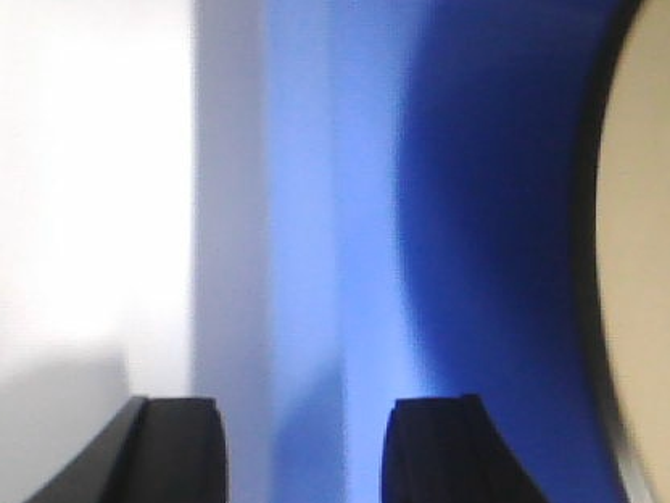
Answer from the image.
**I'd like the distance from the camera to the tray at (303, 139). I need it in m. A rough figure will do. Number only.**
0.19

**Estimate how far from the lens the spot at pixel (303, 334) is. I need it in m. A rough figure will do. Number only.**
0.19

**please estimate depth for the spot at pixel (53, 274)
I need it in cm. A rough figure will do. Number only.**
17

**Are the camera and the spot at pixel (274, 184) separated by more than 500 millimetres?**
no

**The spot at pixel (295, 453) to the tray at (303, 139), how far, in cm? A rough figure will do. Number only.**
7

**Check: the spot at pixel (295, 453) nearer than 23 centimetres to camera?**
yes

